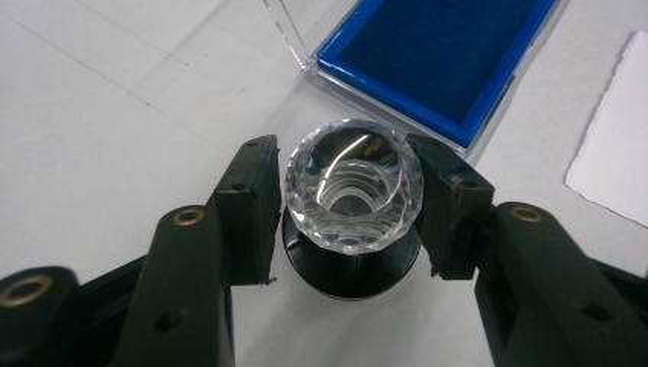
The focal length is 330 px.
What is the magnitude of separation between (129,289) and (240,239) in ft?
0.084

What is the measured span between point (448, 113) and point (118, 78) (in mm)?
172

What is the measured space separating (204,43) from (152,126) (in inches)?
2.22

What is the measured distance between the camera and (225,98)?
0.172 meters

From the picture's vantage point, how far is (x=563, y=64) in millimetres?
175

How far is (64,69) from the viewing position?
7.14 inches

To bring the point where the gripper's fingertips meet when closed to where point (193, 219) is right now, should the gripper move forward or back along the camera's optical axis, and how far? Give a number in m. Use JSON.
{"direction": "back", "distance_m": 0.032}

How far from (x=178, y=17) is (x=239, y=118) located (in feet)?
0.266

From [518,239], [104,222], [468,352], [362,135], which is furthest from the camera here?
[104,222]

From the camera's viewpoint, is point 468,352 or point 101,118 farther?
point 101,118

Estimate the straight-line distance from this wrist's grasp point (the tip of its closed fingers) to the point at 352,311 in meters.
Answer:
0.063

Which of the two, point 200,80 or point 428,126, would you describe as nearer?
point 428,126

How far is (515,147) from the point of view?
0.520 ft

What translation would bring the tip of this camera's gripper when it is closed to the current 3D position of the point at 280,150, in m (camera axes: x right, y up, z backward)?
(-0.026, 0.012, -0.055)

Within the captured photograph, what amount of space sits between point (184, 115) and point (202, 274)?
0.428 feet

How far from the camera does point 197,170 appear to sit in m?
0.158

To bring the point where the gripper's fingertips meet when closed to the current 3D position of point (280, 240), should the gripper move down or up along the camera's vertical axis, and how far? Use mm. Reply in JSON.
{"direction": "down", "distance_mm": 30}

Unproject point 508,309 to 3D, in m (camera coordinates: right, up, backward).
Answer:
(0.037, -0.026, -0.067)

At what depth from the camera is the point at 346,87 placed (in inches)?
6.26

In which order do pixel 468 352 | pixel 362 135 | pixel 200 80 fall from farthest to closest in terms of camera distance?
pixel 200 80 > pixel 468 352 > pixel 362 135

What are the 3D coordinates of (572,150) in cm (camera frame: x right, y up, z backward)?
(11.9, 1.6, -15.8)

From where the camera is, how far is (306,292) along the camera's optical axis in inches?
5.42

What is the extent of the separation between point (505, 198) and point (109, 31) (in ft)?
0.758

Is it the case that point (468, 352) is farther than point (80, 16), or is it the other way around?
point (80, 16)

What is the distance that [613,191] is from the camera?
5.89 inches

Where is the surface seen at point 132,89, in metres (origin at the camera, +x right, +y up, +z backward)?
(-0.103, 0.051, -0.176)

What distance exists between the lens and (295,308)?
136 mm
